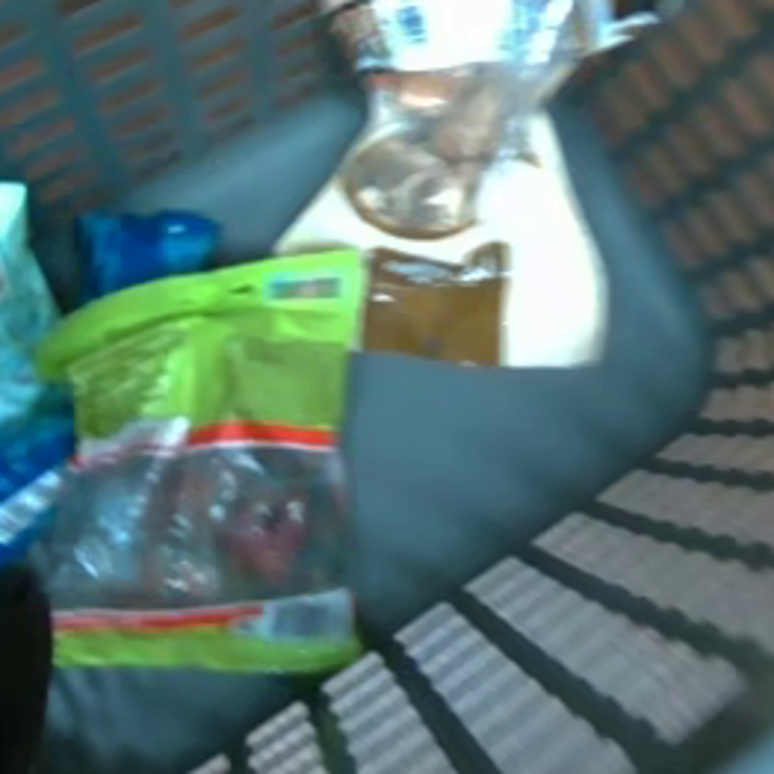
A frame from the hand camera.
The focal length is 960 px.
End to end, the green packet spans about 173 mm.
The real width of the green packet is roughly 116 mm.
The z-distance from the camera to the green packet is 421 mm.
